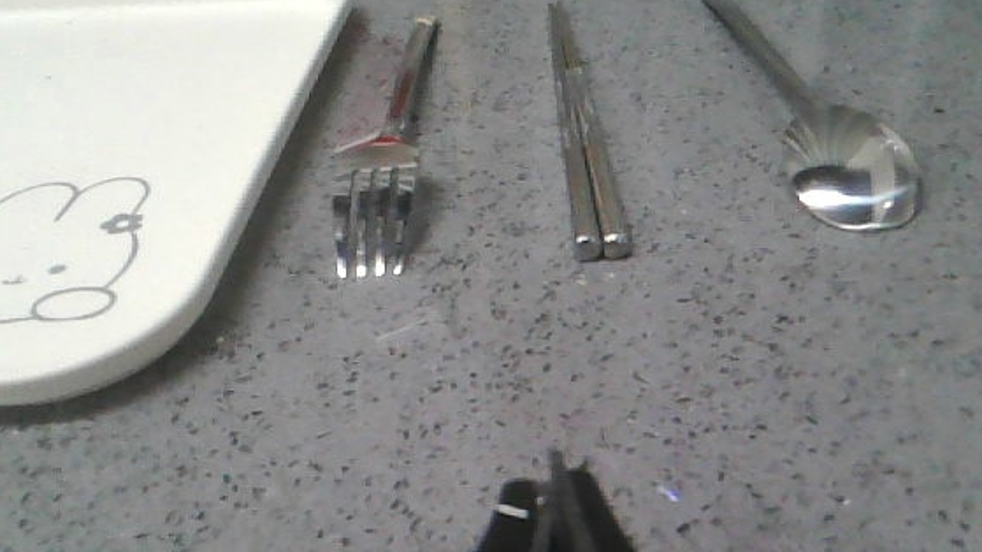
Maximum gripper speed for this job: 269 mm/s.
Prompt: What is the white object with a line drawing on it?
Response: A tray

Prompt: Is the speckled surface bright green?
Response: No, the speckled surface is grey.

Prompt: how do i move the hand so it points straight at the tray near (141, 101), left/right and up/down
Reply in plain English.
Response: Needs 14.8 cm left and 3.0 cm up to point at the tray near (141, 101).

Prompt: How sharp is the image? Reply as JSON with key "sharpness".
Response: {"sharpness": "slightly soft and grainy"}

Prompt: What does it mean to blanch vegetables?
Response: Boil briefly, then cool in ice water

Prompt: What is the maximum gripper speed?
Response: The maximum gripper speed is 269 mm/s.

